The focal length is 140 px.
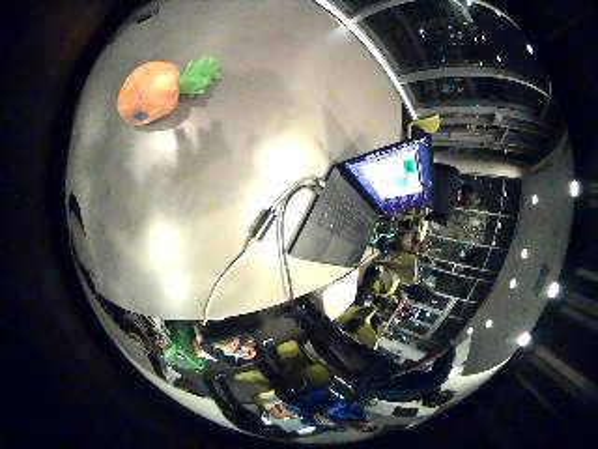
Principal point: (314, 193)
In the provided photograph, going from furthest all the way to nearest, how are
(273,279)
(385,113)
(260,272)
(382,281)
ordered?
(382,281) → (385,113) → (273,279) → (260,272)

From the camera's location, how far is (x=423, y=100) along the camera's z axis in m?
2.78

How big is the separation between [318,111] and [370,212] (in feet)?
1.31

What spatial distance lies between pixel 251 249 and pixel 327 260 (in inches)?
9.16

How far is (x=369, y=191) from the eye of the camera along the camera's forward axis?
431 millimetres

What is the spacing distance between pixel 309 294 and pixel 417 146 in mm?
1479

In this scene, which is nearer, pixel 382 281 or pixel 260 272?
pixel 260 272

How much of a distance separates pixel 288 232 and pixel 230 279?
0.16 metres

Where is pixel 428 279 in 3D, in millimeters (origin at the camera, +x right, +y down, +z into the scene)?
(4080, 3392, 3572)

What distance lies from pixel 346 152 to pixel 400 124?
1.831ft

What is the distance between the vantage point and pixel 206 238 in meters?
0.19

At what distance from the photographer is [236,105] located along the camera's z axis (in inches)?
7.95

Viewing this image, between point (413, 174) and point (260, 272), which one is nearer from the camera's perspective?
point (260, 272)

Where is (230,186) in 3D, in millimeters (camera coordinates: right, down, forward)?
(-147, -1, 215)

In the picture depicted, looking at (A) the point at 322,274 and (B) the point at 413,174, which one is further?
(A) the point at 322,274

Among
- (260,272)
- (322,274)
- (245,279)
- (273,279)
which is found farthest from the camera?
(322,274)

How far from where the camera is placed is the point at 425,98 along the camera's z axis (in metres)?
2.76

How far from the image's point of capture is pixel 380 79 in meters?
0.51

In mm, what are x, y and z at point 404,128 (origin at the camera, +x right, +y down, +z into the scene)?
(1870, -1247, 2557)

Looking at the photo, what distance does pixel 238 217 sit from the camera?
0.748ft

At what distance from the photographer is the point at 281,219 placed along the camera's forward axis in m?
0.28

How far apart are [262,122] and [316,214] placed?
0.756ft

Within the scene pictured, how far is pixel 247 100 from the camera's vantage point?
0.697 ft
